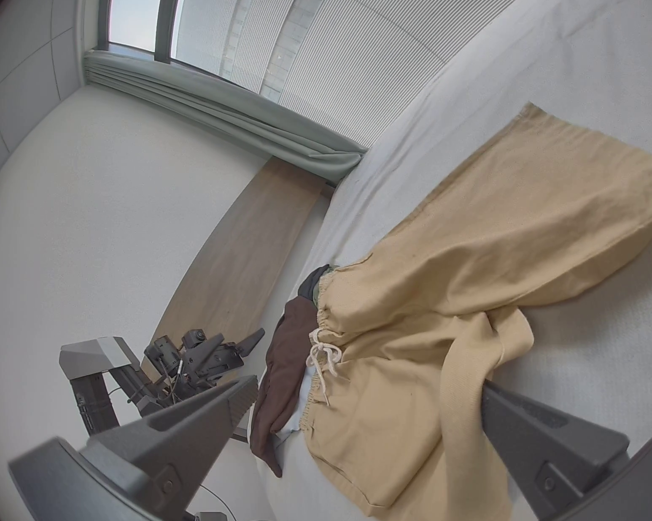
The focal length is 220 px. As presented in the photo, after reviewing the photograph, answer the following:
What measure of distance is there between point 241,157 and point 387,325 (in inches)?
56.14

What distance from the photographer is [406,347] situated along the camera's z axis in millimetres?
192

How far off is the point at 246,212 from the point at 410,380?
1.138 m

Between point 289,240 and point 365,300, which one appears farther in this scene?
point 289,240

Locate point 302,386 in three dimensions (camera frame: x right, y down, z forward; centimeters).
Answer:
(-5.2, 24.5, 39.3)

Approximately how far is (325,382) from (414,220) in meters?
0.289

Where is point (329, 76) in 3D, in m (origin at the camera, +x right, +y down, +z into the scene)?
(-0.014, -0.980, 0.969)

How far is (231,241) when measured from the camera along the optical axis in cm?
104.2

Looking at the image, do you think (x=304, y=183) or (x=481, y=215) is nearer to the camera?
(x=481, y=215)

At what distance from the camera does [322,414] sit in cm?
27.8

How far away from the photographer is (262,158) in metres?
1.350

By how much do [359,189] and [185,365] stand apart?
29.01 inches

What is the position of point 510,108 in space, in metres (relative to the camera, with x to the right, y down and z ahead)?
(0.249, -0.220, 0.200)

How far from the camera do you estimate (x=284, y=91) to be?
43.32 inches

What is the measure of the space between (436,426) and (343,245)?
0.513m

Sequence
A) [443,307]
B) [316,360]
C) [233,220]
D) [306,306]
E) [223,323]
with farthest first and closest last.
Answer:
1. [233,220]
2. [223,323]
3. [306,306]
4. [316,360]
5. [443,307]

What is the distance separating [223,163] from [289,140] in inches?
16.92

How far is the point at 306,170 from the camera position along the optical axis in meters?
1.256

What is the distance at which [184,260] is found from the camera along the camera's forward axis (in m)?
0.947

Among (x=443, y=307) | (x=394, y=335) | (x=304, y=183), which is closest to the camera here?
(x=443, y=307)

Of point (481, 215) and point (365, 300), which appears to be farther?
point (365, 300)

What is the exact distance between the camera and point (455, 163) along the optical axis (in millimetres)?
281

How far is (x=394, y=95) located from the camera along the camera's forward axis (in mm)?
934
